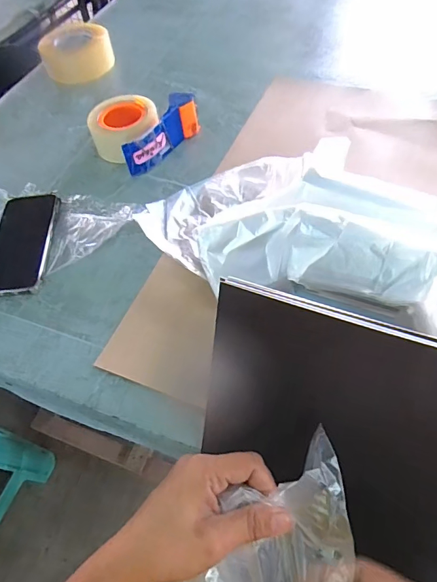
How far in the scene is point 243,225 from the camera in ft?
1.459

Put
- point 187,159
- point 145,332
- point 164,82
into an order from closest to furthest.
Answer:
point 145,332 → point 187,159 → point 164,82

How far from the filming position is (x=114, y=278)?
54.2 centimetres

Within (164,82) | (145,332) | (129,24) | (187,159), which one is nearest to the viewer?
(145,332)

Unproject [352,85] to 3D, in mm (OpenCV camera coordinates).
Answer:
(241, -369, 755)

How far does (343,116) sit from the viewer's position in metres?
0.696

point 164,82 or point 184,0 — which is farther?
point 184,0

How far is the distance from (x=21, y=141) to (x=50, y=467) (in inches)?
37.18

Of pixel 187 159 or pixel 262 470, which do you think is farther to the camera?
pixel 187 159

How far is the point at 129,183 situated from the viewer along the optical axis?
65.1cm

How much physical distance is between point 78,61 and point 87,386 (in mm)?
687

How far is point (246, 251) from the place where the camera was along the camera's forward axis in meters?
0.454

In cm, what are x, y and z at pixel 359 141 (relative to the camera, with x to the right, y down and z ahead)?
(21.6, -22.9, 64.5)

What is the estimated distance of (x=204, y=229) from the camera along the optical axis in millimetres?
458

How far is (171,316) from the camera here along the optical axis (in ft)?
1.648

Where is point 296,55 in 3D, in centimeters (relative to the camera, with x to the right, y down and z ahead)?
(15.7, -47.5, 84.8)

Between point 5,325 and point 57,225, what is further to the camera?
point 57,225

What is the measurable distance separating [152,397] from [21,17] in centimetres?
155.0

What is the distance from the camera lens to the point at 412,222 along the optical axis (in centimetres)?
42.1

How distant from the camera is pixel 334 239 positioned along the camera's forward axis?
396mm

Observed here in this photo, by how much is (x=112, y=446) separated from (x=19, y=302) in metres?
0.653

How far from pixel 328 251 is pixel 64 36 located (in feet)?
2.642

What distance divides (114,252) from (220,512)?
1.221 ft
